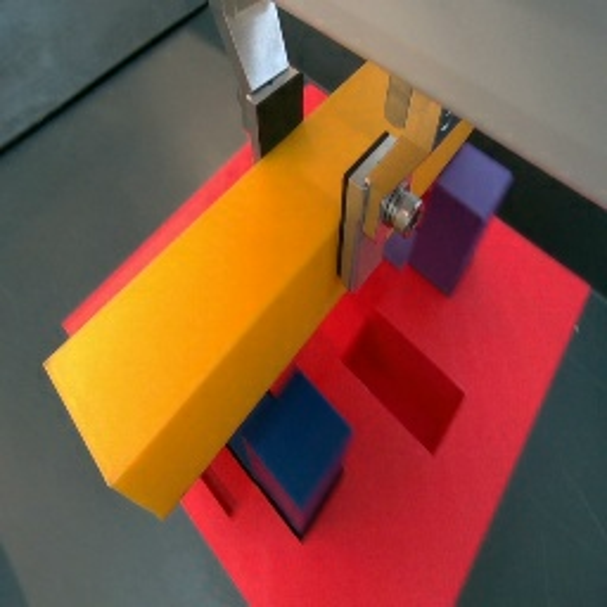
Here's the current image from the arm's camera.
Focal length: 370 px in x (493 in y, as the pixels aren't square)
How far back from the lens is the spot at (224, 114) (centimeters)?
It's about 37.2 cm away.

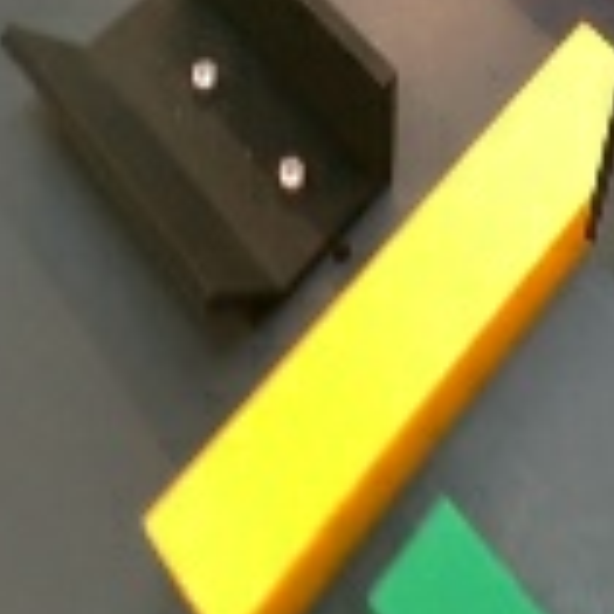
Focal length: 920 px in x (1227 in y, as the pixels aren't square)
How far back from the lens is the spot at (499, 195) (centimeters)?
It's about 29.7 cm away.

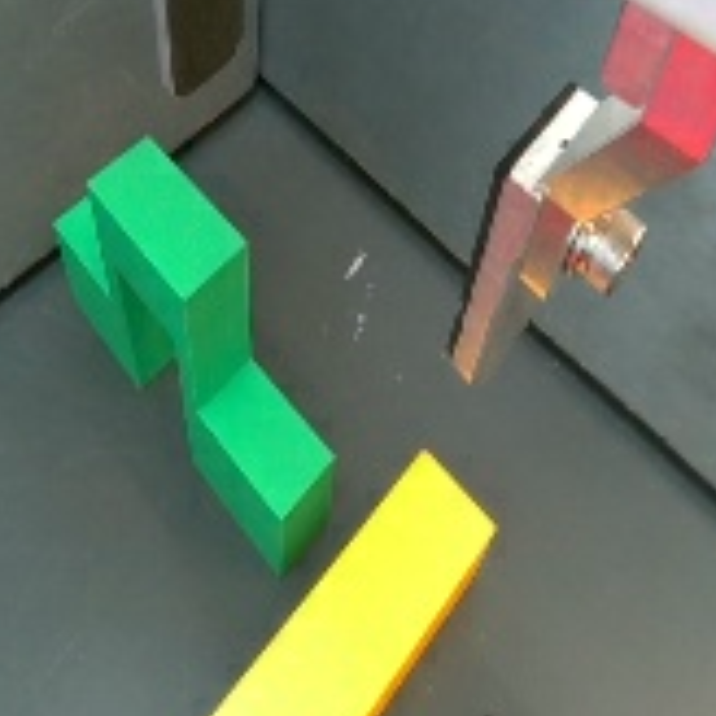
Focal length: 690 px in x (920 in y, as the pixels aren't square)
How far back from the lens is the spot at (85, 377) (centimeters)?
It's about 33.1 cm away.

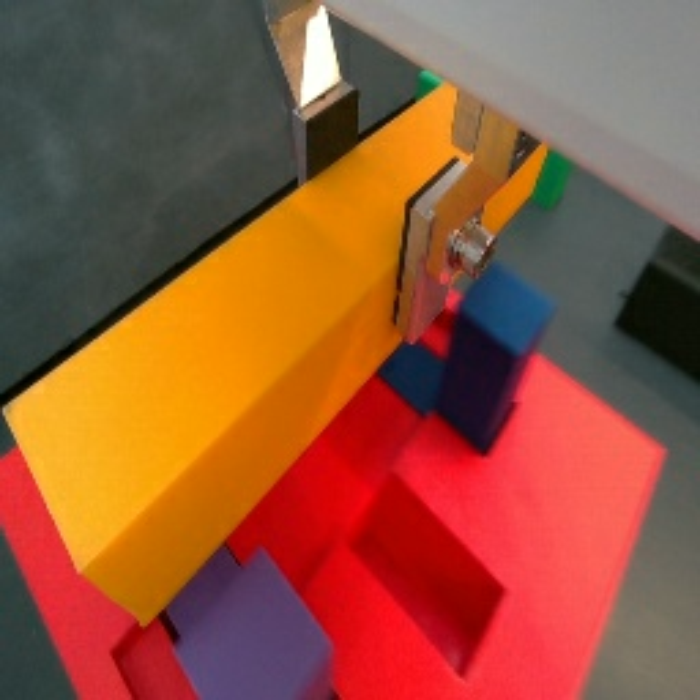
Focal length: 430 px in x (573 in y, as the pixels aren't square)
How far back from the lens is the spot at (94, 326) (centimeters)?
It's about 31.2 cm away.

